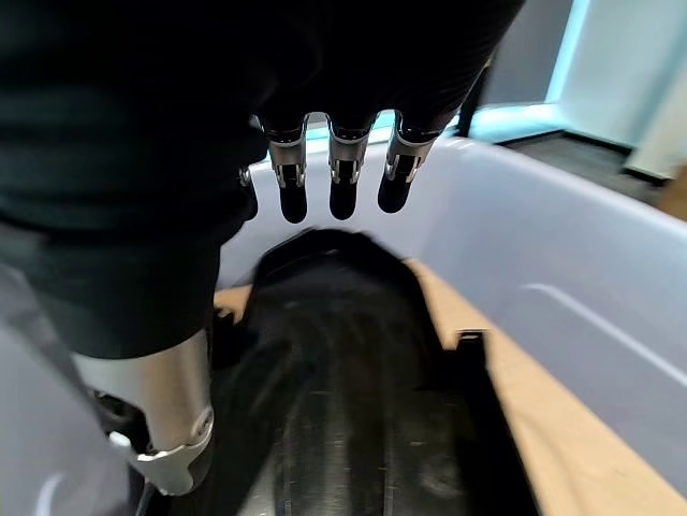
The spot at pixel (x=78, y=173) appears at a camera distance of 45 mm.
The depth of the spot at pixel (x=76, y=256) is 49 mm.
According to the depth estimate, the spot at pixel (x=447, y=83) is 76 mm from the camera.
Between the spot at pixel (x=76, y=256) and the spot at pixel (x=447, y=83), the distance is 79 mm.
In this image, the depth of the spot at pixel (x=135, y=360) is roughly 61 mm.
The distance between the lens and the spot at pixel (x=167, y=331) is 61 mm.
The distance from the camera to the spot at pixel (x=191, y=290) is 60 mm.
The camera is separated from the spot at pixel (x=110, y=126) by 43 mm.
